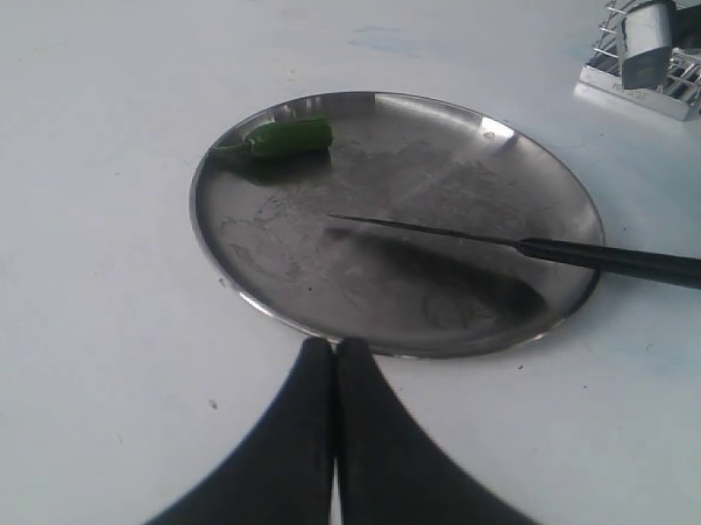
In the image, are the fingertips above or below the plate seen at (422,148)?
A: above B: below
B
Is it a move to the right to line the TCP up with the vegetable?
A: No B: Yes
A
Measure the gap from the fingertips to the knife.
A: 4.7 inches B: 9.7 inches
B
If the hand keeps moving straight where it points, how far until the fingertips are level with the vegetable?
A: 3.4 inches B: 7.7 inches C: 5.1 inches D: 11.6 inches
D
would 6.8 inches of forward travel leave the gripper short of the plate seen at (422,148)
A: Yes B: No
A
